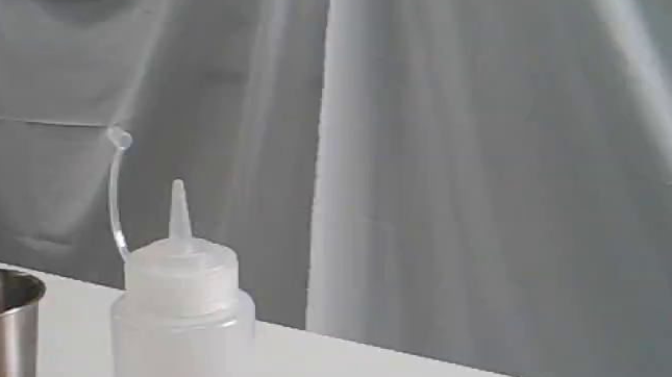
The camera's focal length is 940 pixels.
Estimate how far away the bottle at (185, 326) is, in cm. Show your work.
Physical span ≈ 6.7 cm
Edge pixels: (111, 331), (254, 323)
Apparent span = √((254 − 111)² + (331 − 323)²) = 143 px
Distance = focal length × physical span / apparent span = 940 × 6.7 / 143 = 44.0 cm
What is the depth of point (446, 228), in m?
1.440
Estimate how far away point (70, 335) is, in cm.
81.9
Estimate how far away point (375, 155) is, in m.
1.480
